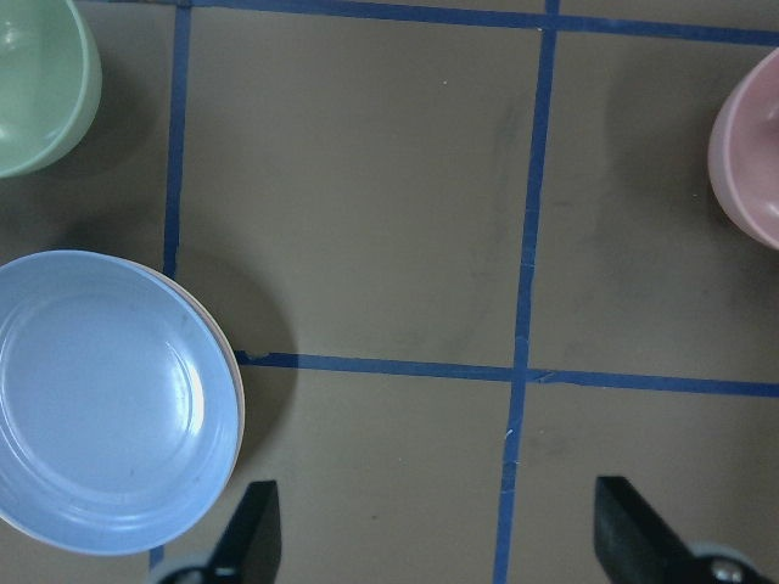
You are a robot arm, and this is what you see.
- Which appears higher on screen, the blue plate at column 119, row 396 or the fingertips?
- the blue plate at column 119, row 396
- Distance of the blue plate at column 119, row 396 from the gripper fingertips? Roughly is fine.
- 30 centimeters
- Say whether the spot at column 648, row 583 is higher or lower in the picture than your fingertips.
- lower
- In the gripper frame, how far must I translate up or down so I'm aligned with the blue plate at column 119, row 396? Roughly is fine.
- down by 4 centimeters
